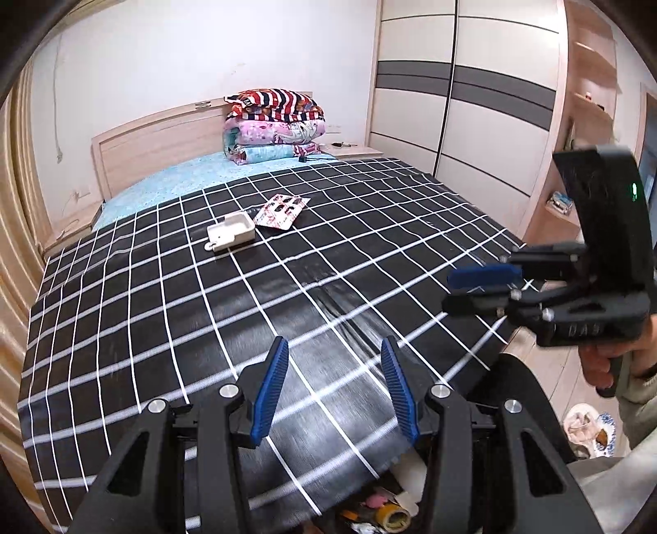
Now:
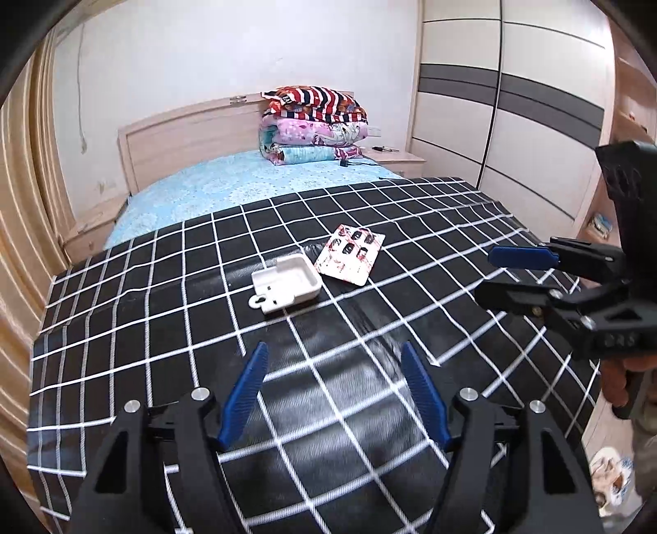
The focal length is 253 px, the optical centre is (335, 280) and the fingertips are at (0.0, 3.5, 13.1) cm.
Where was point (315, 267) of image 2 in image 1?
[253, 220]
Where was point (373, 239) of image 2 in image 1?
[300, 201]
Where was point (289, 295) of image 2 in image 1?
[231, 237]
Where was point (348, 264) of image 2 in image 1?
[277, 217]
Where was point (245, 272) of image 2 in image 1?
[203, 229]
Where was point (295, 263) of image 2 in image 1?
[238, 218]
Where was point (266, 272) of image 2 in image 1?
[217, 226]
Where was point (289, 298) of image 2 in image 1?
[231, 238]
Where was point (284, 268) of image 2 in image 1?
[230, 222]
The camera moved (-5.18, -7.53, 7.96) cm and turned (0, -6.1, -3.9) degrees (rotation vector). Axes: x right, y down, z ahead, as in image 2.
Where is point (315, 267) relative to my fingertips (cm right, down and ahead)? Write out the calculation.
In image 1: (253, 220)
Lens distortion: too large to triangulate
Estimated depth ~ 26.7 cm
Right of the camera = (x - centre x) * depth / focal length = (315 - 335) * 26.7 / 253 = -2.1 cm
Down from the camera = (y - centre y) * depth / focal length = (267 - 280) * 26.7 / 253 = -1.4 cm
From the fingertips = (right, down, depth) - fingertips = (-2.1, -1.4, 26.7) - (0.0, 3.5, 13.1) = (-2.1, -4.9, 13.6) cm
Between the fingers? no
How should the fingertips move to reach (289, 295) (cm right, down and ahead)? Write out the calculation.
In image 1: (231, 237)
Lens distortion: too large to triangulate
Estimated depth ~ 22.9 cm
Right of the camera = (x - centre x) * depth / focal length = (289 - 335) * 22.9 / 253 = -4.2 cm
Down from the camera = (y - centre y) * depth / focal length = (295 - 280) * 22.9 / 253 = 1.4 cm
From the fingertips = (right, down, depth) - fingertips = (-4.2, 1.4, 22.9) - (0.0, 3.5, 13.1) = (-4.2, -2.1, 9.8) cm
Between the fingers? no
